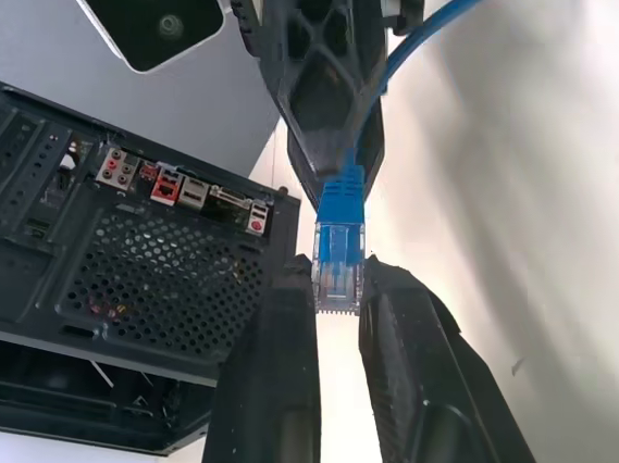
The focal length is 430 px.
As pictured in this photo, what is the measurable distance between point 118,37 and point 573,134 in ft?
0.519

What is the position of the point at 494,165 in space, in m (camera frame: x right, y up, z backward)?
(0.077, 0.027, -0.179)

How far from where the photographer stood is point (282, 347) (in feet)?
0.205

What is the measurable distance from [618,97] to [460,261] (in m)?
0.077

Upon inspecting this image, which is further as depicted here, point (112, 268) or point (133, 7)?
point (112, 268)

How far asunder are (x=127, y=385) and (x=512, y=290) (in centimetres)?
54.3

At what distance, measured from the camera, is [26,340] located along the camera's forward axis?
251 mm

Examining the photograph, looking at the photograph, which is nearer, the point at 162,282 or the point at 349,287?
the point at 349,287

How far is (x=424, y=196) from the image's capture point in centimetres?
21.7

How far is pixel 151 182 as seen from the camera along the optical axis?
1.136 ft

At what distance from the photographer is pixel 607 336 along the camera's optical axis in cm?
11.6

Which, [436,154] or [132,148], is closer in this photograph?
[436,154]

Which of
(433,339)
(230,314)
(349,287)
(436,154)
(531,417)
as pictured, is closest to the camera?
(433,339)

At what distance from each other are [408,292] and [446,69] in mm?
196

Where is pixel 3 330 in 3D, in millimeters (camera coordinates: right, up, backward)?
(-180, -59, -246)

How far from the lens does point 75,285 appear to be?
276mm

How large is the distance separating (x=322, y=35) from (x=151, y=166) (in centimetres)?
30.4

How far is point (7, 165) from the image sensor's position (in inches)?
11.69

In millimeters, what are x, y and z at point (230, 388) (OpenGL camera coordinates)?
(-12, -24, -64)

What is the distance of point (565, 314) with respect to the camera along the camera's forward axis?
129mm

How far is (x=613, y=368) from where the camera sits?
4.41 inches

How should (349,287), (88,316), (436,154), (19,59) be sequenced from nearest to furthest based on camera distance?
(349,287) < (436,154) < (88,316) < (19,59)

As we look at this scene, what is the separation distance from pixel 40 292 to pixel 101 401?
1.112 ft
